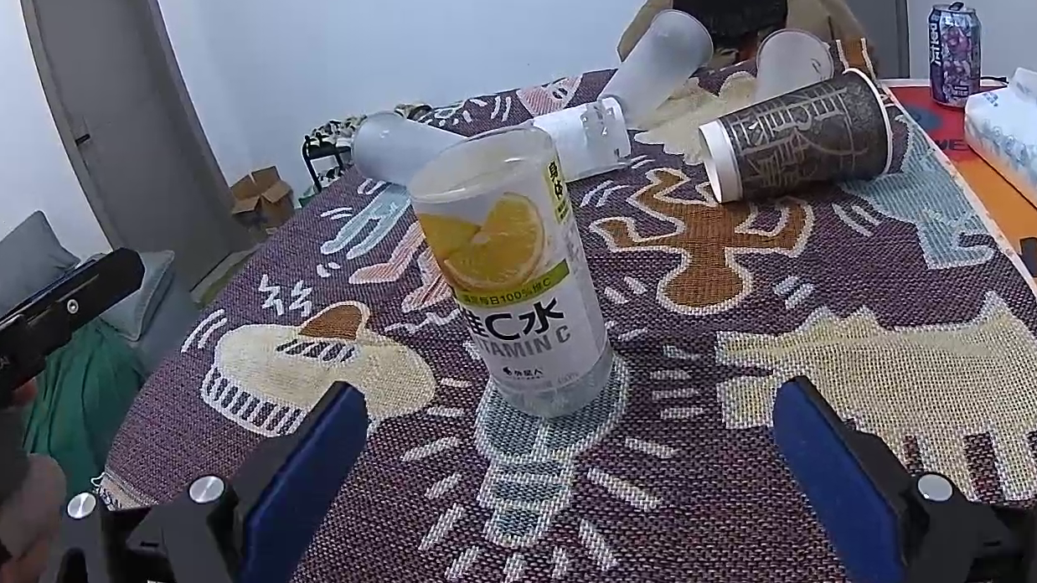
depth from camera, the brown paper cup at pixel column 799, row 147 vs the lemon label at pixel column 514, row 281: farther
the patterned cloth at pixel column 736, row 498 is the destination; in depth from the camera, the brown paper cup at pixel column 799, row 147 goes closer
the drink can at pixel column 954, row 54 is the destination; in depth from the camera, the lemon label at pixel column 514, row 281 goes farther
from the camera's view, the drink can at pixel column 954, row 54 is, relative to the patterned cloth at pixel column 736, row 498, on the right.
